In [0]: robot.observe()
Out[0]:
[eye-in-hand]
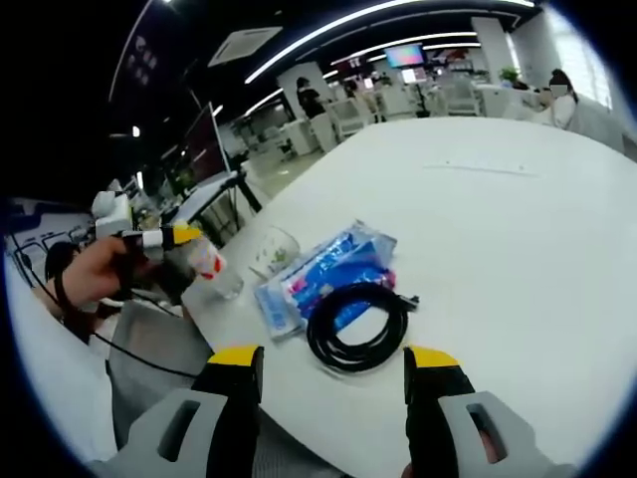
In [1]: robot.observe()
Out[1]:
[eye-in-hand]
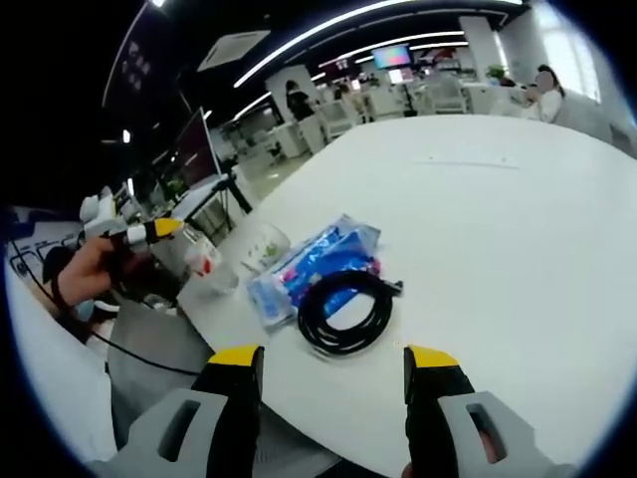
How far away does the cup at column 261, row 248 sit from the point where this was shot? 350 mm
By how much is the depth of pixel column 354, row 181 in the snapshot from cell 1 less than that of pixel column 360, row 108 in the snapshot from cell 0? 1906 mm
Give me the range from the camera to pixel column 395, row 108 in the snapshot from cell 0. 3585 mm
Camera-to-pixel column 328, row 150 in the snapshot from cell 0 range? 3441 mm
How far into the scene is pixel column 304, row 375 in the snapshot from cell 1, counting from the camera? 213 mm
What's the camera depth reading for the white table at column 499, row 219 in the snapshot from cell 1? 249 mm
